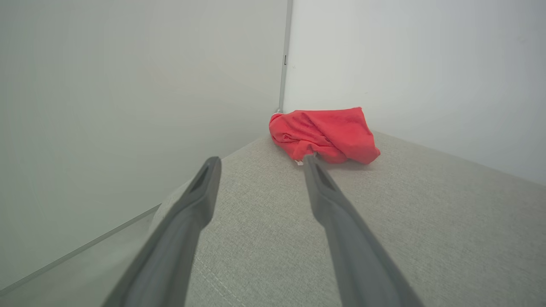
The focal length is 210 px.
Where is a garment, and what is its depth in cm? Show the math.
Pixel: (326, 134)
Endpoints: (273, 140), (373, 135)
Span in pixels = sqrt((373 - 273)**2 + (140 - 135)**2) = 100 px
Real span ~ 16.8 cm
Depth = focal length * real span / span in pixels = 210 * 16.8 / 100 = 35.3 cm
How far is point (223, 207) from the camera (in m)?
0.293
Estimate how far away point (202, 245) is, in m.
0.245
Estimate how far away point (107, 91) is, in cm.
45.2
